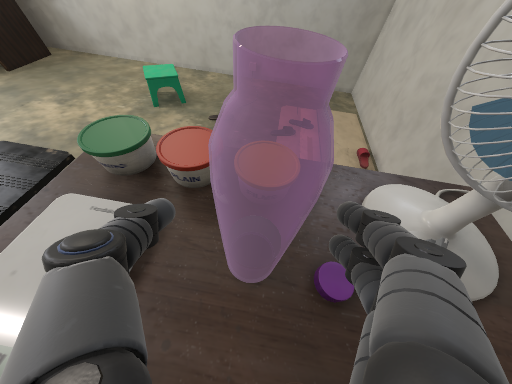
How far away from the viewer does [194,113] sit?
187.7cm

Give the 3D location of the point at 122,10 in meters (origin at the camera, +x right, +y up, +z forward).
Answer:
(-1.573, 2.139, 2.145)

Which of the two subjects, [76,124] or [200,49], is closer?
[76,124]

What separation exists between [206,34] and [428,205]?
2.838 metres

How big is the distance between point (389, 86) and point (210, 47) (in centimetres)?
208.5

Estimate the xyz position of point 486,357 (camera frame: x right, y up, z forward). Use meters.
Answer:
(0.049, -0.035, 0.039)

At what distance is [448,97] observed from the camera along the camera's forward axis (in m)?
0.185

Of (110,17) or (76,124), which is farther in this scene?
(110,17)

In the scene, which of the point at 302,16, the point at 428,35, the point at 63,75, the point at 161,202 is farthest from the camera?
the point at 63,75

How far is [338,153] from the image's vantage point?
166.5 cm

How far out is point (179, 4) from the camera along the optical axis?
79.78 inches

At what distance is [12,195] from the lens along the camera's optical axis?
506mm

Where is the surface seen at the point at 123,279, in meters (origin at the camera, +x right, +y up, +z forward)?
(-0.050, -0.033, 0.068)

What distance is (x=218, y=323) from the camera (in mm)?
226

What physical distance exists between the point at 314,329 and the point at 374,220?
7.69 inches

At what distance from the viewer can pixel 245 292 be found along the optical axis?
0.249m

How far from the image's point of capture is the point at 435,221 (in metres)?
0.281

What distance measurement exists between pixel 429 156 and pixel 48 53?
432.6cm

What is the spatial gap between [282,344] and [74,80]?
3177mm

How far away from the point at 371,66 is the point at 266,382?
273.9cm

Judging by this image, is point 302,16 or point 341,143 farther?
point 302,16

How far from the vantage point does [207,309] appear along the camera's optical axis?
234 mm

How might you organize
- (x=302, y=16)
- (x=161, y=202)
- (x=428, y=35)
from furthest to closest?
(x=302, y=16) > (x=428, y=35) > (x=161, y=202)
